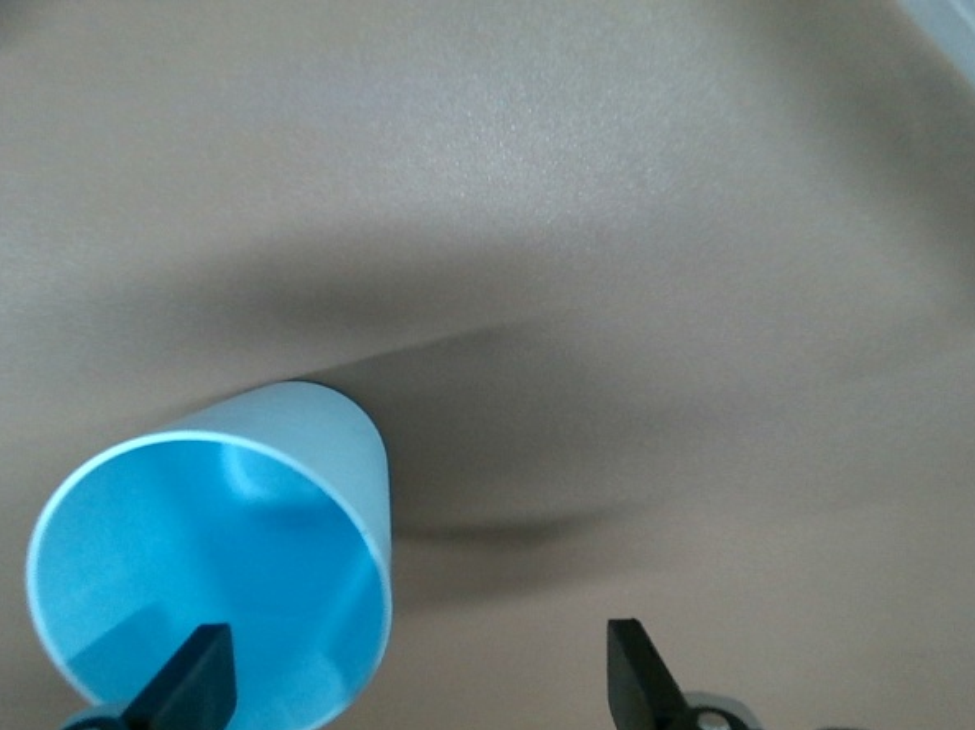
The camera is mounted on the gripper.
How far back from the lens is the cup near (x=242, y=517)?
21.1 cm from the camera.
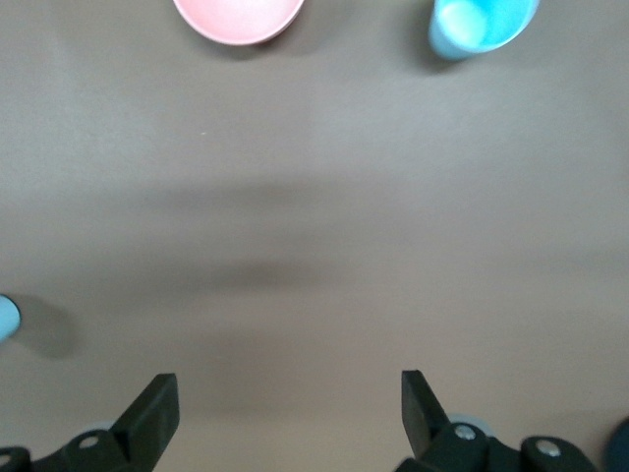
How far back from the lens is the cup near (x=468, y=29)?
37.2 cm from the camera.
